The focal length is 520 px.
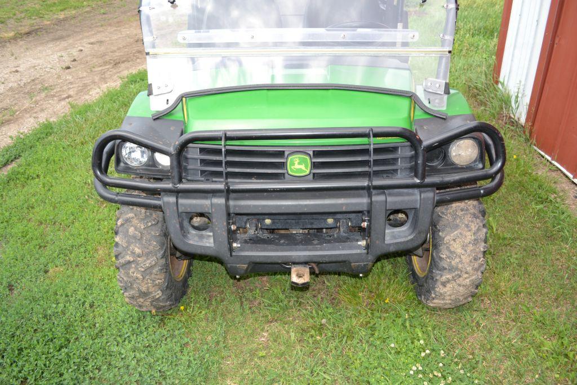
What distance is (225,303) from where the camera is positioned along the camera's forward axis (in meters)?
3.70

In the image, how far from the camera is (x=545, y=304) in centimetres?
364

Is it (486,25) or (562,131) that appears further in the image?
(486,25)

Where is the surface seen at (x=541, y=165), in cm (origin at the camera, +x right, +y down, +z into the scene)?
(261, -28, 532)

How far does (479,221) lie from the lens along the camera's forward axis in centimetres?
317

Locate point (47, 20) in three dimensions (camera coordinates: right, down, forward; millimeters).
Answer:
(-5417, -3868, 11602)

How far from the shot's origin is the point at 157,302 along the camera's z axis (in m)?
3.42

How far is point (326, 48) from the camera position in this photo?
10.7 feet

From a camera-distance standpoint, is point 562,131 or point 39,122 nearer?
point 562,131

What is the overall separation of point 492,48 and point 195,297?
629 centimetres

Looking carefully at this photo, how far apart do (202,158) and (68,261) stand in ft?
6.62

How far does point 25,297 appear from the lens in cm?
375

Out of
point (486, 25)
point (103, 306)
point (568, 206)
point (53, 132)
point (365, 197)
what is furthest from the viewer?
point (486, 25)

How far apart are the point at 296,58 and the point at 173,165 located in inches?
44.7

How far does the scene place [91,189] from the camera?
16.9 feet

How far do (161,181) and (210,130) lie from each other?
1.48 ft

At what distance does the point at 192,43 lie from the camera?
11.0ft

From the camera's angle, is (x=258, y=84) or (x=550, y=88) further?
(x=550, y=88)

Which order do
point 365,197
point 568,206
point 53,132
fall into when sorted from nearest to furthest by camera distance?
point 365,197, point 568,206, point 53,132

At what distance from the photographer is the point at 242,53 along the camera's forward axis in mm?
3277

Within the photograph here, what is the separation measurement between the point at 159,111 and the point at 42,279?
1774mm

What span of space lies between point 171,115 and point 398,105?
4.51ft

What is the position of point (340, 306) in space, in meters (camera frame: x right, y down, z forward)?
(0.37, 0.81, 3.66)
